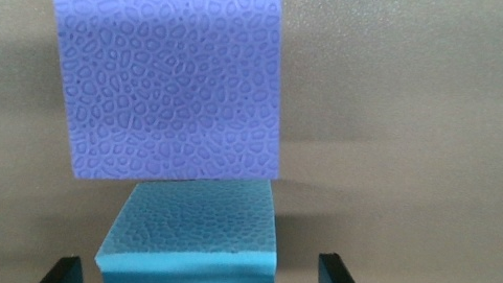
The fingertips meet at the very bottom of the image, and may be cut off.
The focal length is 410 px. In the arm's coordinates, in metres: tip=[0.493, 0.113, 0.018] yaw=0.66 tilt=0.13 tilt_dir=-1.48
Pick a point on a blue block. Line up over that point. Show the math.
Blue block: at (186, 258)
Spot straight below the gripper: (202, 274)
Error right in the picture ≈ 0.001 m
Error up in the picture ≈ 0.029 m
Picture right, in the arm's axes = (cos(yaw), sin(yaw)) = (cos(0.66), sin(0.66)) = (0.790, 0.613)
Picture up, in the arm's axes = (-sin(yaw), cos(yaw)) = (-0.613, 0.790)
Move = error right · picture right + error up · picture up = 0.001 · (0.790, 0.613) + 0.029 · (-0.613, 0.790) = (-0.017, 0.024) m
Target = tip + move = (0.493, 0.113) + (-0.017, 0.024) = (0.476, 0.137) m
Length of the move = √((-0.017)² + 0.024²) = 0.029 m
Lined up before moving (within 0.02 m)? 0.029 ≥ 0.02, so no
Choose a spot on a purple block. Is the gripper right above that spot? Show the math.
Purple block: at (169, 44)
Spot straight below the gripper: (202, 274)
Error right in the picture ≈ 0.000 m
Error up in the picture ≈ 0.093 m
Picture right, in the arm's axes = (cos(yaw), sin(yaw)) = (cos(0.66), sin(0.66)) = (0.790, 0.613)
Picture up, in the arm's axes = (-sin(yaw), cos(yaw)) = (-0.613, 0.790)
Move = error right · picture right + error up · picture up = 0.000 · (0.790, 0.613) + 0.093 · (-0.613, 0.790) = (-0.057, 0.073) m
Target = tip + move = (0.493, 0.113) + (-0.057, 0.073) = (0.436, 0.186) m
Length of the move = √((-0.057)² + 0.073²) = 0.093 m
Lined up (within 0.02 m)? 0.093 ≥ 0.02, so no
